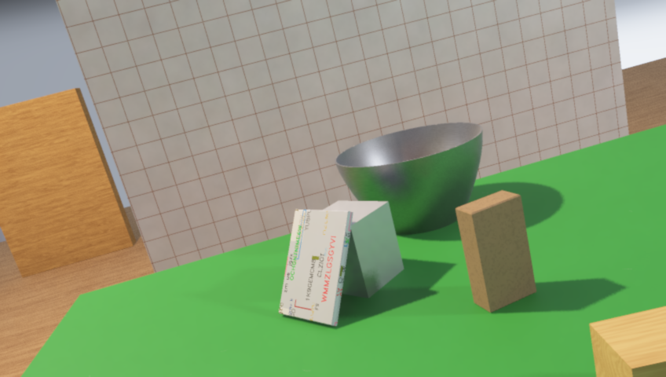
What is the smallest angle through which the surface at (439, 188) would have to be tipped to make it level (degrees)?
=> 69
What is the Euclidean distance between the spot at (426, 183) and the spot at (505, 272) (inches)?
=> 5
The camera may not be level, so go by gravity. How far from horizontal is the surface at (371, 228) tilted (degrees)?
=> 90
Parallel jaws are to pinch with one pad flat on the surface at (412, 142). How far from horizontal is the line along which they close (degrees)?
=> 15
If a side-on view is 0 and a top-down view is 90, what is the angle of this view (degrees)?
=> 15
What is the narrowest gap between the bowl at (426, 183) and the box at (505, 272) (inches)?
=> 4
